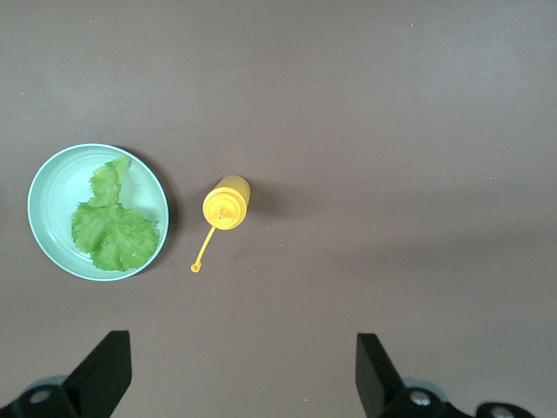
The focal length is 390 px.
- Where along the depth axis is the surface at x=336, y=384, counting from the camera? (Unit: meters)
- 0.626 m.
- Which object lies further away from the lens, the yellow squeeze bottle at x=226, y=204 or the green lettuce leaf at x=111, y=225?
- The green lettuce leaf.
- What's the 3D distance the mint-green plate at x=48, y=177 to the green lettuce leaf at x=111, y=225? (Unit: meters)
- 0.111 m.
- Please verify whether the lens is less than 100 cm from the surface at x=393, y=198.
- Yes.
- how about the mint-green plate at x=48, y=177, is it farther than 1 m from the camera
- No.
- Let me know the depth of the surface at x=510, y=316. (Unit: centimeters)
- 60.6 cm.
